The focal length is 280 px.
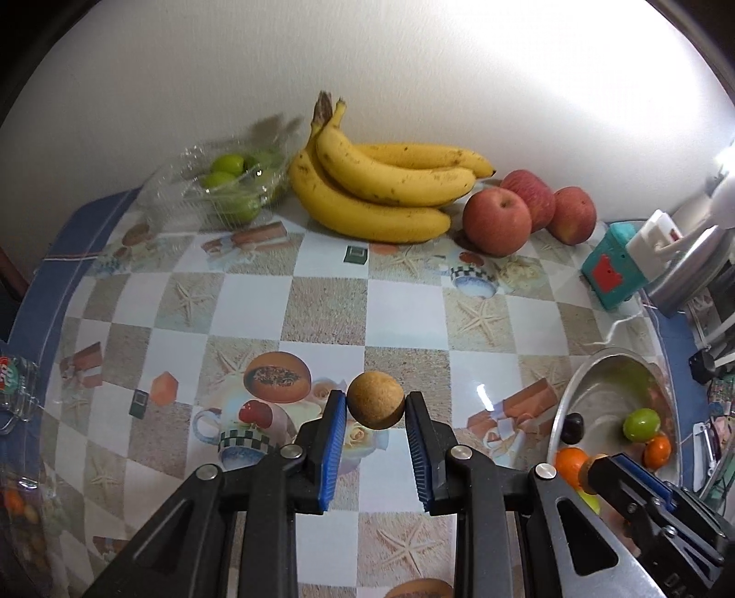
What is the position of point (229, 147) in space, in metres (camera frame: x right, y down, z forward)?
(-0.192, -0.237, 0.290)

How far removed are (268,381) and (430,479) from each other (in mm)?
159

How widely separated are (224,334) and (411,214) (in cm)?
19.8

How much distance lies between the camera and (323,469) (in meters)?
0.07

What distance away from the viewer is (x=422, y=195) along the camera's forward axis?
237mm

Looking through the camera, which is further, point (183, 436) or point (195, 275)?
point (195, 275)

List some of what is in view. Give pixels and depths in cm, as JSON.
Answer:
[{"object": "small tan round fruit", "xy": [375, 400], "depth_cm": 11.6}, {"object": "bowl", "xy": [565, 405], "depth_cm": 17.2}]

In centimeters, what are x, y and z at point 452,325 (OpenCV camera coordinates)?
(6.8, 0.1, 23.1)

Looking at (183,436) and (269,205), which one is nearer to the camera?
(183,436)

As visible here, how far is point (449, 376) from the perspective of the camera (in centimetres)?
21.0

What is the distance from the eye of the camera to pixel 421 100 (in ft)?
0.85

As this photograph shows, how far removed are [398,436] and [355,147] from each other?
25.4cm

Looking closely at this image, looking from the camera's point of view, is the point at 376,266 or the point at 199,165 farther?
the point at 199,165

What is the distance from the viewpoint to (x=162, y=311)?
0.21 meters

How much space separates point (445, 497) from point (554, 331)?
240mm

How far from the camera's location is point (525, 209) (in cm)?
24.0

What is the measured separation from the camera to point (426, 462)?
7.7 cm

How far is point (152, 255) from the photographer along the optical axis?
245 mm
